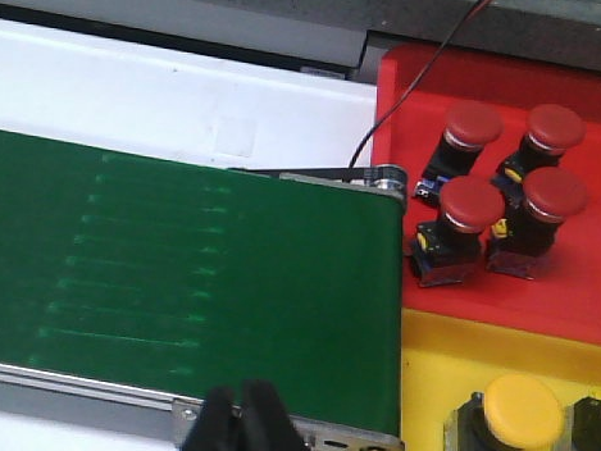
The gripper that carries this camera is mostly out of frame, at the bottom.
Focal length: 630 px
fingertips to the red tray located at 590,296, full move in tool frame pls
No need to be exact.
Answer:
right by 236 mm, down by 102 mm, forward by 300 mm
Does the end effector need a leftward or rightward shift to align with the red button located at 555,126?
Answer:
right
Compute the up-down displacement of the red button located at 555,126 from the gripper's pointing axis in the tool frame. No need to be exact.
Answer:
up by 9 mm
